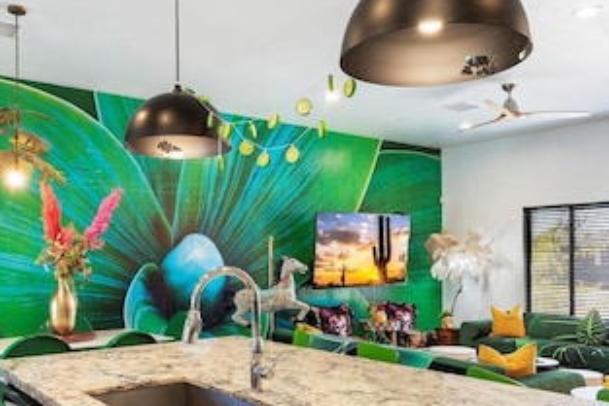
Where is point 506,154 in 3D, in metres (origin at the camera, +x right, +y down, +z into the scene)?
(2.70, -0.63, 8.15)

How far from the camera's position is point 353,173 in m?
7.80

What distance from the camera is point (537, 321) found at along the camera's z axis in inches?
271

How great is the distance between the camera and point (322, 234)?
721cm

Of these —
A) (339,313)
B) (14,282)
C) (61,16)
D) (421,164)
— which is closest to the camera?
(61,16)

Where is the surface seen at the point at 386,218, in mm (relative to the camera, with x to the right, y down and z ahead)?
(1054, 224, 7793)

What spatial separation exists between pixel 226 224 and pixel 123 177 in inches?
51.5

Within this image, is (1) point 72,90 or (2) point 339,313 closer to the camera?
(1) point 72,90

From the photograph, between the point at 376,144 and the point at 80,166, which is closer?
the point at 80,166

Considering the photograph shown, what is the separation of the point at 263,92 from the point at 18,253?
108 inches

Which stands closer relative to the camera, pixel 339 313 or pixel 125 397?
pixel 125 397

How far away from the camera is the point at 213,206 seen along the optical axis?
6.47 m

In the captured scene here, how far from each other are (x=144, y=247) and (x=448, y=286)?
15.4 feet

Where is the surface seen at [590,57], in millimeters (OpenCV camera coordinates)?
(2272, -1147, 4940)

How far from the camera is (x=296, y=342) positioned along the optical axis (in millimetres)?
4057

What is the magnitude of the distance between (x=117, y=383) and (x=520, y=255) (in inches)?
273

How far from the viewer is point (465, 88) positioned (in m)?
5.66

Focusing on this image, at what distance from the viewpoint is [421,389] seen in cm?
187

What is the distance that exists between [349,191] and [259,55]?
10.7 feet

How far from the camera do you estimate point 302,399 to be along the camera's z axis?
172cm

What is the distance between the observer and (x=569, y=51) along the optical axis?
15.7 ft

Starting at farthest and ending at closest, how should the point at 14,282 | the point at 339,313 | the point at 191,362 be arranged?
the point at 339,313
the point at 14,282
the point at 191,362

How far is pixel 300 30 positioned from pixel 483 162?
15.9ft
